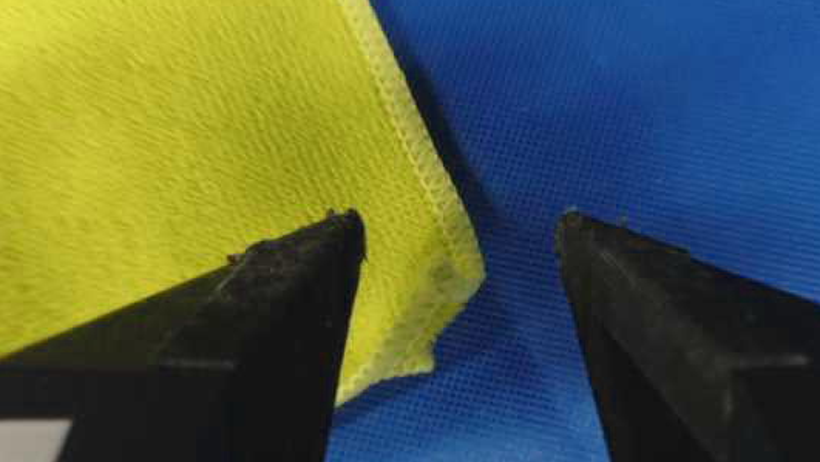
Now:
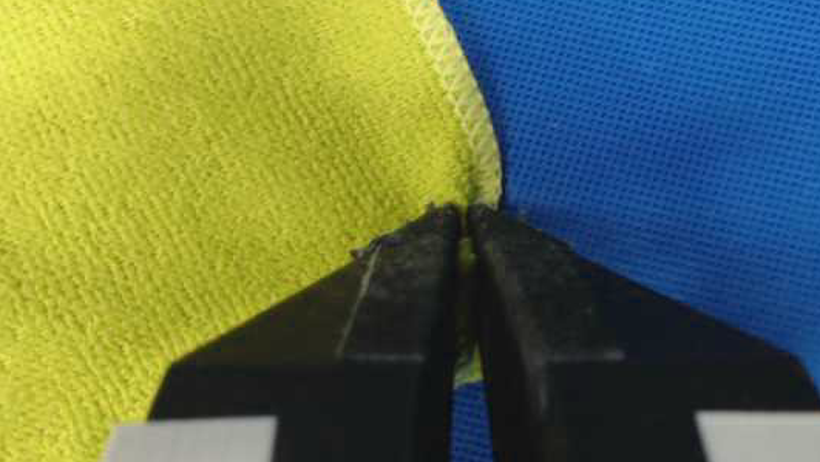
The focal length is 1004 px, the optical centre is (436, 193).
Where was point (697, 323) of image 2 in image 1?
on the gripper
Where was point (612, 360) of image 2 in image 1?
on the gripper
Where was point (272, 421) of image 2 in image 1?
on the gripper
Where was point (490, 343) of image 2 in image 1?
on the gripper
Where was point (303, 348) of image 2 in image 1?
on the gripper
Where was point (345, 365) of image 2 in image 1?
on the gripper
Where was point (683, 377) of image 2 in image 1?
on the gripper
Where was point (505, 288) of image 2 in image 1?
on the gripper
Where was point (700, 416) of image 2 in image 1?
on the gripper
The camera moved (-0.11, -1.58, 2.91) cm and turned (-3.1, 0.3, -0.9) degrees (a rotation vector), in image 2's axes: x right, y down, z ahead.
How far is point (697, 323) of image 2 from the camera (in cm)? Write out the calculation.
In image 1: it moves with the camera, so can't triangulate
Depth ≈ 10.0 cm
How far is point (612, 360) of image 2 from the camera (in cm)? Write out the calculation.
In image 1: it moves with the camera, so can't triangulate
Depth ≈ 8.8 cm
